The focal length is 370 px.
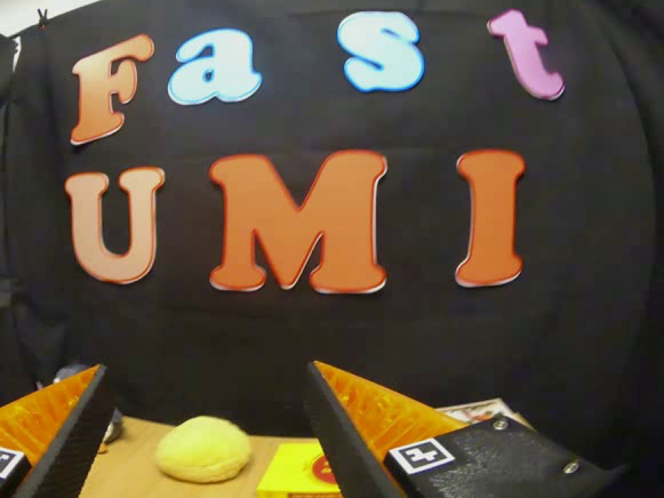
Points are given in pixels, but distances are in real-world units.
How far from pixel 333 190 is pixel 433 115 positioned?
0.966 ft

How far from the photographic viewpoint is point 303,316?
2.558 ft

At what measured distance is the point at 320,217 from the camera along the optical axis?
76.9 cm

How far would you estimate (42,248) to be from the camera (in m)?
0.825

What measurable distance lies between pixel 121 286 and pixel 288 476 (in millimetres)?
643

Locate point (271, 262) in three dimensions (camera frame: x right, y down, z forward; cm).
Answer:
(-12.6, 3.2, 78.0)

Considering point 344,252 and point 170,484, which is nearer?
point 170,484

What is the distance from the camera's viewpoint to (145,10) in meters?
0.790

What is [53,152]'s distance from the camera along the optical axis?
821 millimetres

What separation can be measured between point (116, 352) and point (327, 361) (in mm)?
538

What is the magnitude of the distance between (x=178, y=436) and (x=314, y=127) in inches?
29.16

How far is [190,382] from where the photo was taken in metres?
0.803

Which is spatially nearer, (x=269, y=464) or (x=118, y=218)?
(x=269, y=464)

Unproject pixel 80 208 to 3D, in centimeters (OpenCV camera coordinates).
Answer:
(-64.5, -11.4, 80.9)

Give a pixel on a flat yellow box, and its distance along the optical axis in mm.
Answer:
(295,473), 527 mm

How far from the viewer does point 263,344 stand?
31.02 inches

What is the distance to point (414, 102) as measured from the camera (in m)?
0.756

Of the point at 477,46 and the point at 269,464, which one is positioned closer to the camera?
the point at 269,464
